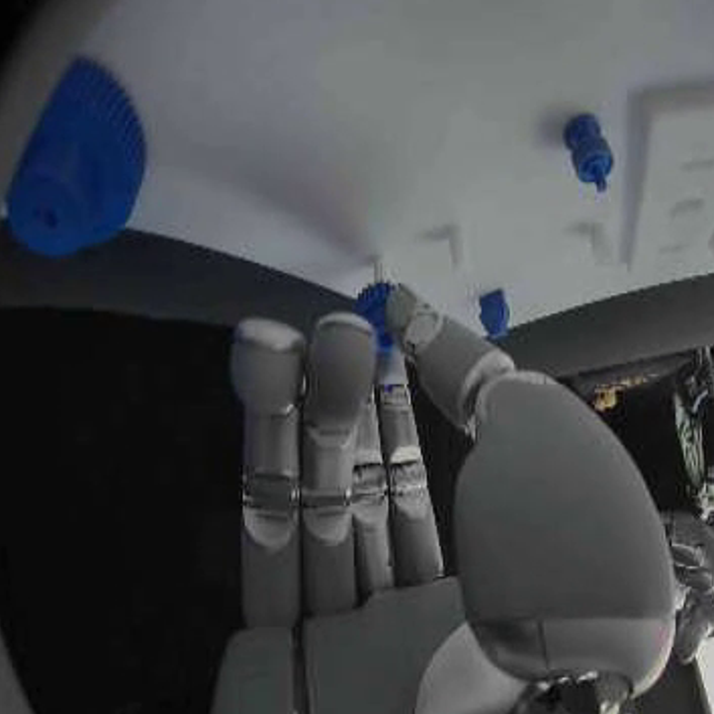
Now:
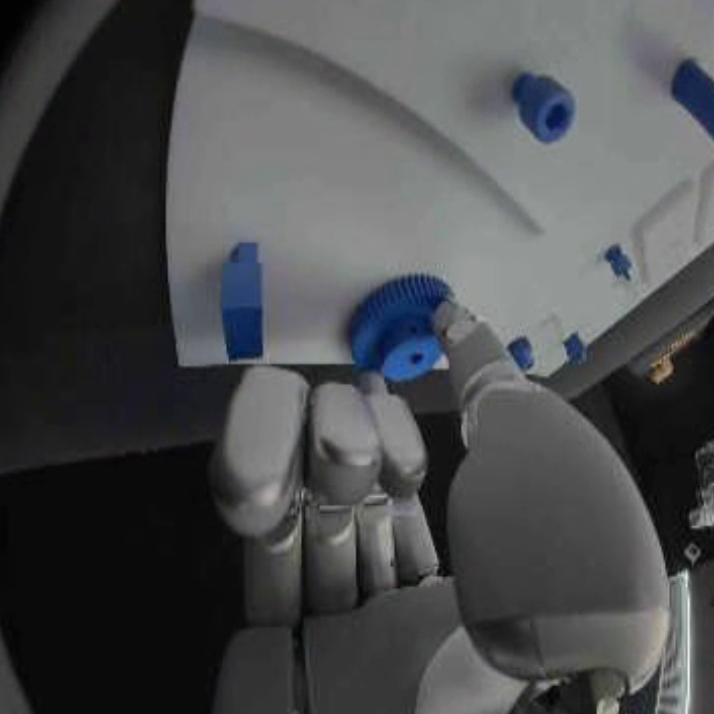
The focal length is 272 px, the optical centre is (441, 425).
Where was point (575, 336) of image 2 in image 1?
[498, 295]
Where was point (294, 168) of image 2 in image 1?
out of view
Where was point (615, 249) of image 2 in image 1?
[587, 124]
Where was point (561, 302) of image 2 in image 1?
[463, 203]
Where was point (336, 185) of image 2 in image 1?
out of view
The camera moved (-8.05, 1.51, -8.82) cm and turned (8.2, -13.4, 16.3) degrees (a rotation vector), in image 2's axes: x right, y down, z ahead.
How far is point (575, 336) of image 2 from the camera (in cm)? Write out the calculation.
In image 1: (498, 295)
Lens distortion: too large to triangulate
Depth by eye: about 25.9 cm
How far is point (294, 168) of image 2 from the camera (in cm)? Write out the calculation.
In image 1: out of view, so can't triangulate
Depth by eye: about 6.0 cm
